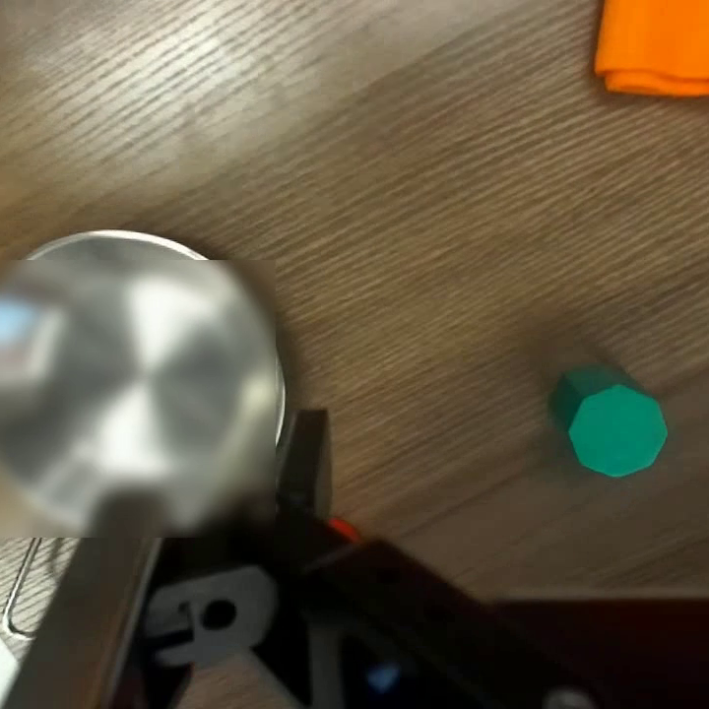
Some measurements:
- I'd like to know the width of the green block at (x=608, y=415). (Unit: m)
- Around 0.037 m, I'd say.
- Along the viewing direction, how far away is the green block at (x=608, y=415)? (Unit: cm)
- Around 29.5 cm.
